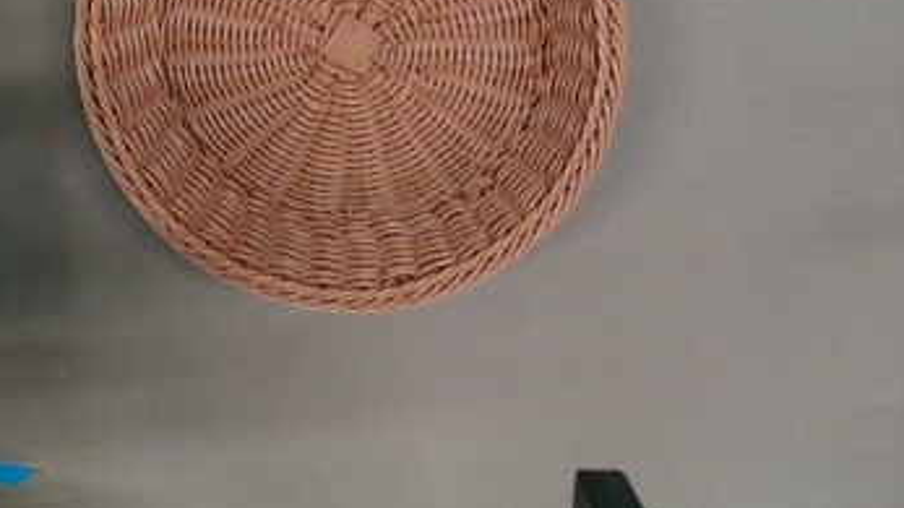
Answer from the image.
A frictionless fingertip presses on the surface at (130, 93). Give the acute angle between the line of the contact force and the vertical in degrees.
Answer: 57
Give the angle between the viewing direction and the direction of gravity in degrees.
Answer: 23
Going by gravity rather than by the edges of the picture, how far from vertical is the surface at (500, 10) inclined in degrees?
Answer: 88
